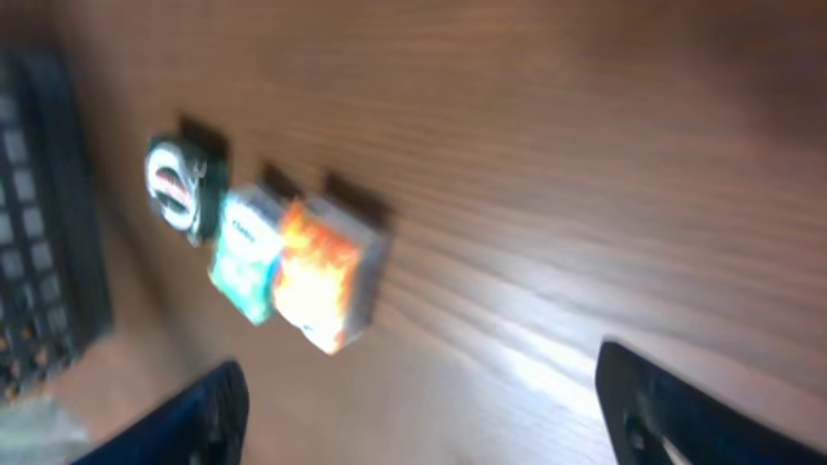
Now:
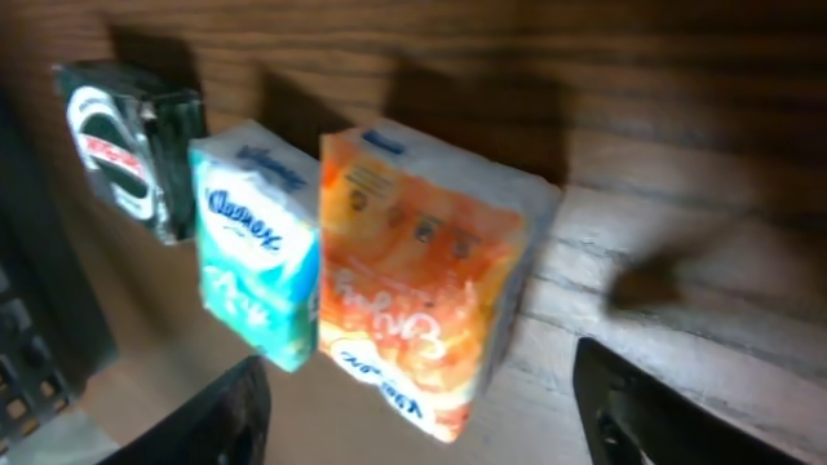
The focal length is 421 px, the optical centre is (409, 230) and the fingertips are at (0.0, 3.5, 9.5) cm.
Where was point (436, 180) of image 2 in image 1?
[332, 226]
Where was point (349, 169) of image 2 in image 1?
[298, 217]
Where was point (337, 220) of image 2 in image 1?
[290, 240]
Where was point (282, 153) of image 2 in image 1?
[269, 204]
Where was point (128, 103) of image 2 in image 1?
[191, 165]
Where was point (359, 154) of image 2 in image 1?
[303, 212]
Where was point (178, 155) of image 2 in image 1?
[212, 195]
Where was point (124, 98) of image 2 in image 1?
[189, 162]
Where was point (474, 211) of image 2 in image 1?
[347, 239]
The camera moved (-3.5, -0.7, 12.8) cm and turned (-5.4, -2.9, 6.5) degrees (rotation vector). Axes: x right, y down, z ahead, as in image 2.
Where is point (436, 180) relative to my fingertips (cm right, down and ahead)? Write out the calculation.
In image 1: (332, 226)
Lens distortion: small
Corrected for the turn = (332, 226) rotated by (5.4, 2.9, -6.5) degrees = (351, 194)
Shift in x = 351 - 436 = -85 px
Pixels from centre = 351 - 409 = -58 px
Depth = (focal length · move right - pixels from centre · move ahead) / shift = (421 · (-3.5) - (-58) · 12.8) / (-85) = (-1473.5 - (-742.4)) / (-85) = -731.1 / (-85) = 8.6 cm
Right of the camera = (x - centre x) · depth / focal length = (436 - 409) · 8.6 / 421 = 0.6 cm
Down from the camera = (y - centre y) · depth / focal length = (180 - 230) · 8.6 / 421 = -1.0 cm
From the fingertips = (right, down, depth) - fingertips = (0.6, -1.0, 8.6) - (0.0, 3.5, 9.5) = (0.6, -4.5, -0.9) cm
Is that point where the fingertips would close? no
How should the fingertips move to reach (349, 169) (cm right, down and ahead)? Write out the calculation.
In image 1: (298, 217)
Lens distortion: small
Corrected for the turn = (298, 217) rotated by (5.4, 2.9, -6.5) degrees = (317, 189)
Shift in x = 317 - 349 = -32 px
Pixels from centre = 317 - 409 = -92 px
Depth = (focal length · move right - pixels from centre · move ahead) / shift = (421 · (-3.5) - (-92) · 12.8) / (-32) = (-1473.5 - (-1177.6)) / (-32) = -295.9 / (-32) = 9.2 cm
Right of the camera = (x - centre x) · depth / focal length = (349 - 409) · 9.2 / 421 = -1.3 cm
Down from the camera = (y - centre y) · depth / focal length = (169 - 230) · 9.2 / 421 = -1.3 cm
From the fingertips = (right, down, depth) - fingertips = (-1.3, -1.3, 9.2) - (0.0, 3.5, 9.5) = (-1.3, -4.8, -0.3) cm
Is that point where the fingertips would close? no
